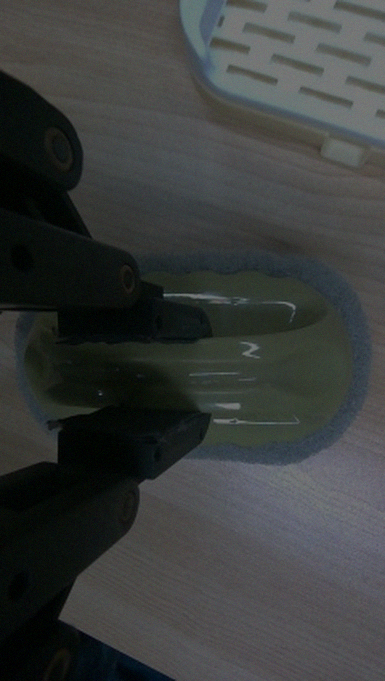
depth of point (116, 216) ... 0.167 meters
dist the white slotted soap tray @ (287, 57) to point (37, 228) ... 0.149 meters
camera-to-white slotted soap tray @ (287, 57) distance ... 0.142 meters
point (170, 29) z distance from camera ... 0.163 meters
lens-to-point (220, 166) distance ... 0.159 meters
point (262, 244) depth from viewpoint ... 0.156 meters
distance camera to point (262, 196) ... 0.156 meters
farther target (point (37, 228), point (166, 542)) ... point (166, 542)
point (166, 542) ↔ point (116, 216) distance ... 0.157 meters
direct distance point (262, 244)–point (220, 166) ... 0.041 meters
